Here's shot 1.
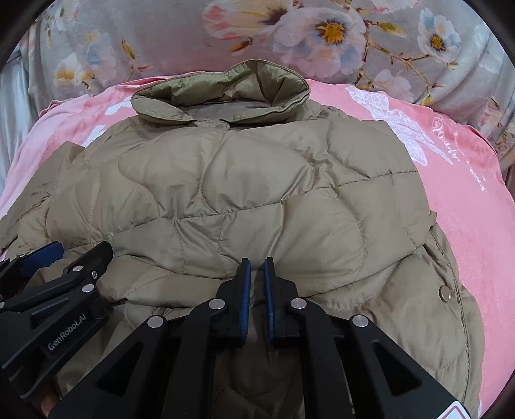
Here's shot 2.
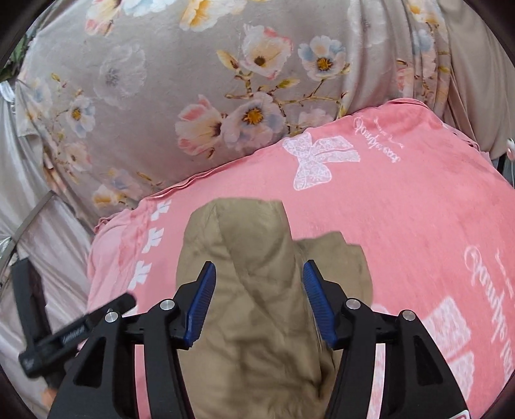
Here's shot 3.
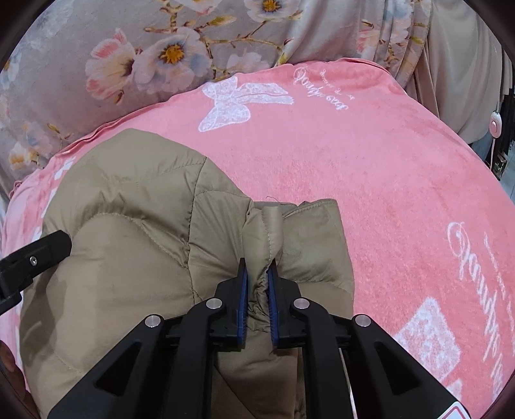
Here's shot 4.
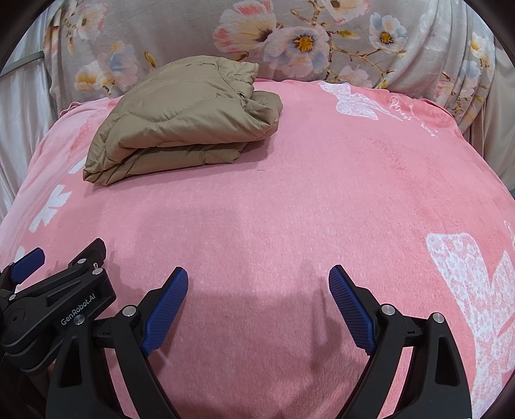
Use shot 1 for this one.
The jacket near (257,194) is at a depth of 13.1 centimeters.
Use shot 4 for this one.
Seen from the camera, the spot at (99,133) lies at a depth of 18.4 centimeters.
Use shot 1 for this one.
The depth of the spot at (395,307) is 8.5 centimeters.
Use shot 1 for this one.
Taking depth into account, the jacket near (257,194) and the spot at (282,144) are 6.0 centimeters apart.
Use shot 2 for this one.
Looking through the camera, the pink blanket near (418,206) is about 31.1 centimeters away.
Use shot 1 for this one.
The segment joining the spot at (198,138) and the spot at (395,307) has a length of 19.1 centimeters.
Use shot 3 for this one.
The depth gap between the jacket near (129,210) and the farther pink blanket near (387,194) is 9.7 centimeters.
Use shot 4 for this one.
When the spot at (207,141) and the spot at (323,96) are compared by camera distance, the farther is the spot at (323,96).
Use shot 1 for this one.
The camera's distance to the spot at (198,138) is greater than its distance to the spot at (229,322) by 9.0 centimeters.
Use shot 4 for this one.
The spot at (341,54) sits 44.3 centimeters from the camera.
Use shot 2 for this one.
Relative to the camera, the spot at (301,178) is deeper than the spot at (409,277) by 29.0 centimeters.
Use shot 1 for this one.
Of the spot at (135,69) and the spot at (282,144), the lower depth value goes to the spot at (282,144).
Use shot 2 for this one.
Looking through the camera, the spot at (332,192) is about 44.5 centimeters away.
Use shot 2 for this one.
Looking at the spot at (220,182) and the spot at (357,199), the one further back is the spot at (220,182).
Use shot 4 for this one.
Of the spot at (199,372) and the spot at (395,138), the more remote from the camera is the spot at (395,138).
